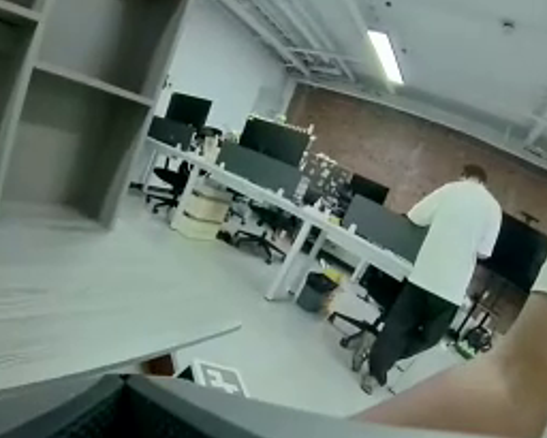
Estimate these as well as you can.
point x=244, y=80 depth from viewpoint: 4.35 meters
point x=238, y=112 vs point x=191, y=107 nearer camera: Point x=191, y=107
point x=63, y=191-to-point x=242, y=236 depth gap: 3.19 meters
distance from camera to point x=353, y=342: 2.44 meters
